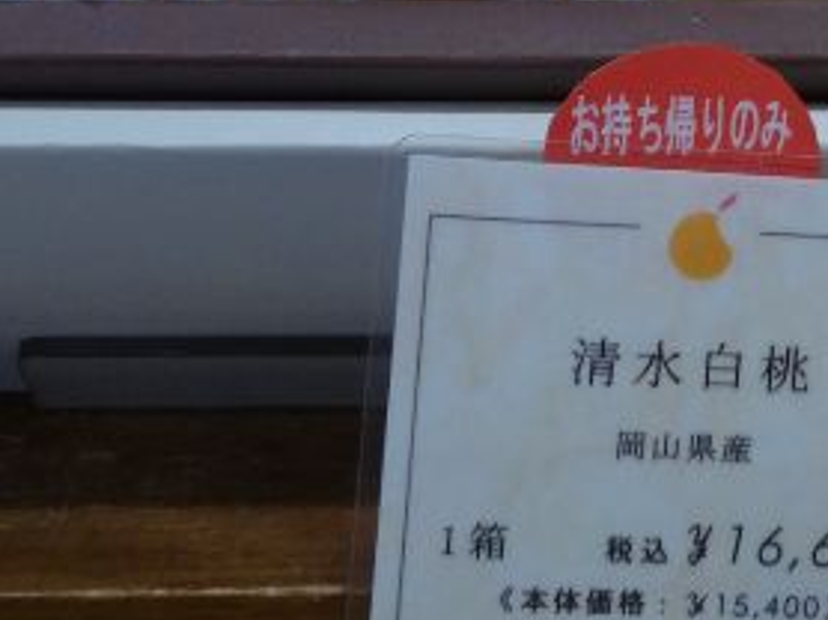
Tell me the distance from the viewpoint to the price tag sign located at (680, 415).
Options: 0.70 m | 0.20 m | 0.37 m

0.37 m

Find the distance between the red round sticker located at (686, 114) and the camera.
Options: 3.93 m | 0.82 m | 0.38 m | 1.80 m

0.38 m

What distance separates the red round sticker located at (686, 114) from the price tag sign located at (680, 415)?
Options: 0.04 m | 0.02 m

0.04 m

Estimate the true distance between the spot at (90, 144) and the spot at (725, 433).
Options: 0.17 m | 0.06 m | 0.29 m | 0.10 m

0.10 m

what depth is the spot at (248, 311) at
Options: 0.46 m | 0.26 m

0.46 m

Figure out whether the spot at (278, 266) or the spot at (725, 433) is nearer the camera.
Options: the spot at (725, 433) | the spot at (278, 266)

the spot at (725, 433)

